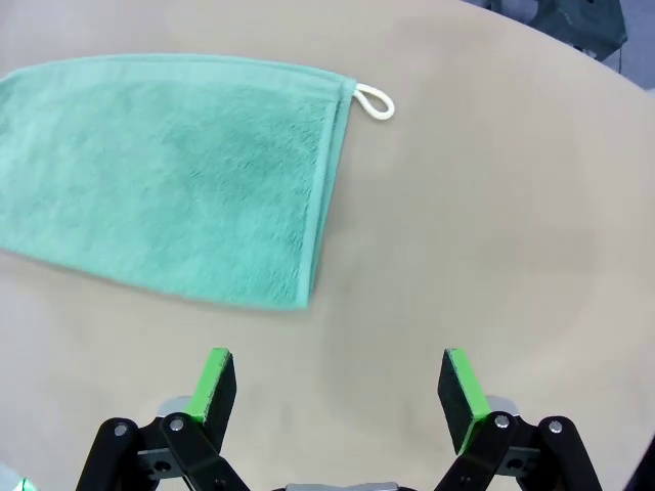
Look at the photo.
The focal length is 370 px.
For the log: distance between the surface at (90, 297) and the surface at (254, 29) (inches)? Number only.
9.9
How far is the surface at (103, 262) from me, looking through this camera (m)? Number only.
0.258
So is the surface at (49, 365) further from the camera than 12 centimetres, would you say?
Yes
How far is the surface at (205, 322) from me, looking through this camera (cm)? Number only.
26.6
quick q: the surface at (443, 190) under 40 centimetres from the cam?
Yes
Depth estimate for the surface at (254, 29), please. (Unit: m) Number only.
0.235
